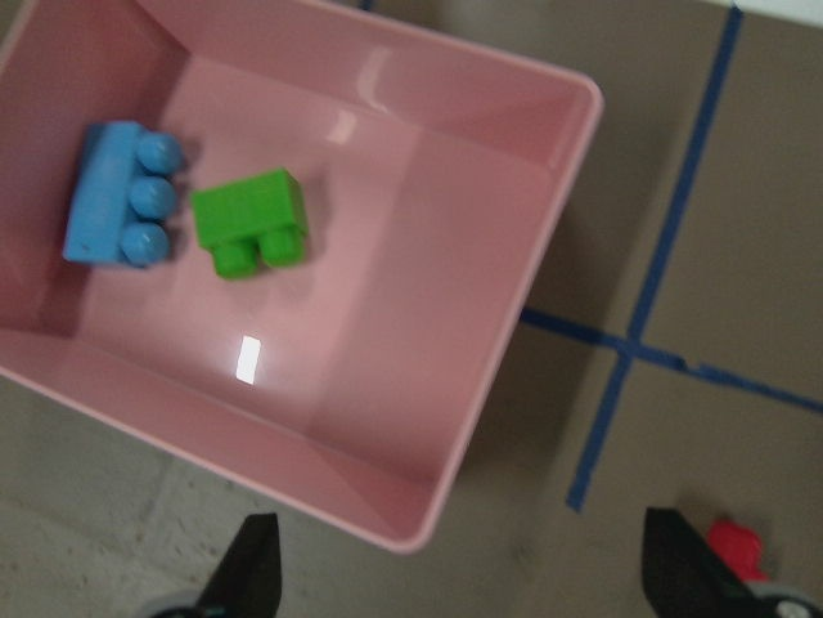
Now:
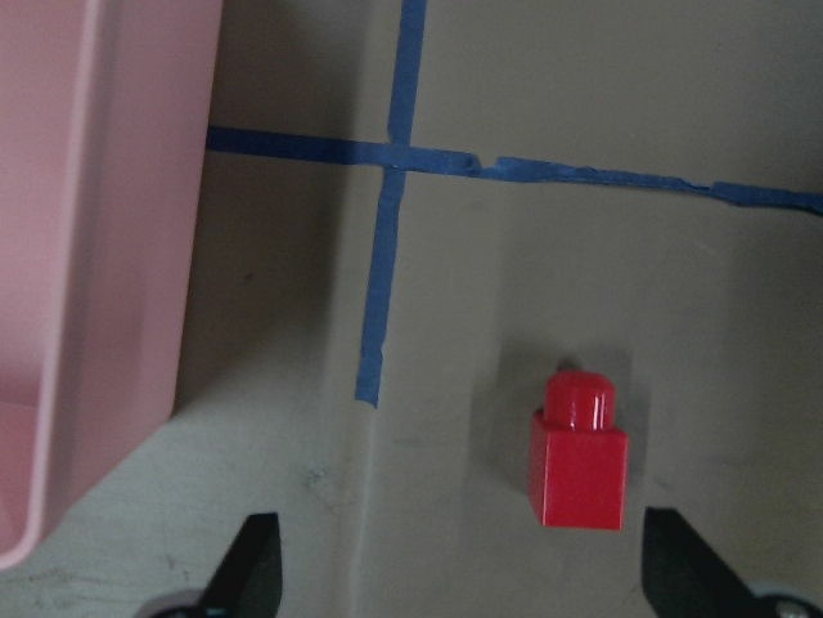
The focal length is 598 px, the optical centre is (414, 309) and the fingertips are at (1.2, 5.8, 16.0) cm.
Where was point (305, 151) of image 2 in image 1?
[569, 331]
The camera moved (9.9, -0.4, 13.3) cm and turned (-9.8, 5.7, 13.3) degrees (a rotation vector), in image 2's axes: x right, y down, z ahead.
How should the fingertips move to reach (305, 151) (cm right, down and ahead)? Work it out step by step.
In image 1: (569, 331)
Lens distortion: small
With the camera's turn undone = (569, 331) rotated by (9.8, -5.7, -13.3) degrees = (498, 200)
Parallax in x = 498 − 305 = 193 px
Pixels from centre = 498 − 414 = 84 px
Depth = (focal length × move right − pixels from centre × move ahead) / parallax = (598 × 9.9 − 84 × 13.3) / 193 = (5920.2 − 1117.2) / 193 = 4803 / 193 = 24.9 cm
Right of the camera = (x − centre x) × depth / focal length = (305 − 414) × 24.9 / 598 = -4.5 cm
Down from the camera = (y − centre y) × depth / focal length = (151 − 309) × 24.9 / 598 = -6.6 cm
Offset = (right, down, depth) − fingertips = (-4.5, -6.6, 24.9) − (1.2, 5.8, 16.0) = (-5.7, -12.4, 8.9) cm
If I closed now, would that point be between the fingertips? no
